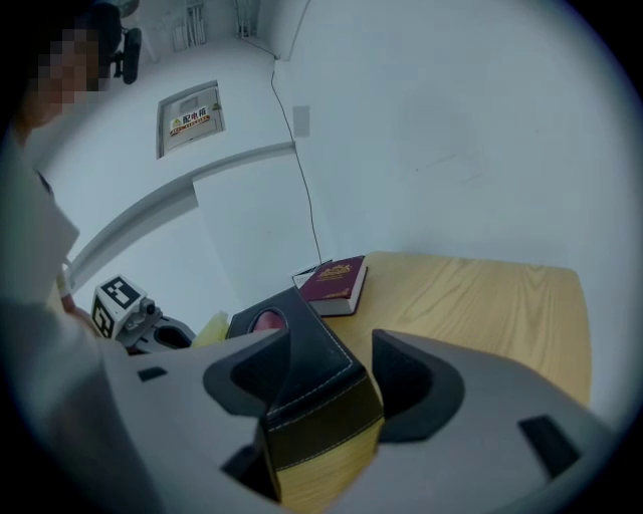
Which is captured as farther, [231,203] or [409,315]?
[231,203]

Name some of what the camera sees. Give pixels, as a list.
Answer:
- black leather box [306, 407]

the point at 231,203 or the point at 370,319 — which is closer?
the point at 370,319

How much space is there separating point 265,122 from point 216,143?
31.9 cm

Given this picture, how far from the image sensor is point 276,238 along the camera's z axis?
0.893 meters

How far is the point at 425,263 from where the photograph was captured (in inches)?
14.14

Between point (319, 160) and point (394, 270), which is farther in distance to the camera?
point (319, 160)

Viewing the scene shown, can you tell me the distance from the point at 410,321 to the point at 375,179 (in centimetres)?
51.4

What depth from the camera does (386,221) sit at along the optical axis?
0.563 meters

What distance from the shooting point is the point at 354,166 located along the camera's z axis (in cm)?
59.5

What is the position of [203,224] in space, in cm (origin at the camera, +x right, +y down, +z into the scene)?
(-75.5, -19.6, 77.4)

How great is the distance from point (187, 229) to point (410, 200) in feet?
3.857

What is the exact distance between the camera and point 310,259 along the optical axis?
989 mm

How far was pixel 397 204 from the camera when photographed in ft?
1.600

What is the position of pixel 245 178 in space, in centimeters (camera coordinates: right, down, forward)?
(-47.4, -46.1, 77.5)

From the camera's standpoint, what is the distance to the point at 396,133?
36.8 cm

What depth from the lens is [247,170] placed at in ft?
2.529

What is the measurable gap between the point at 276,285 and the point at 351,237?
549 millimetres
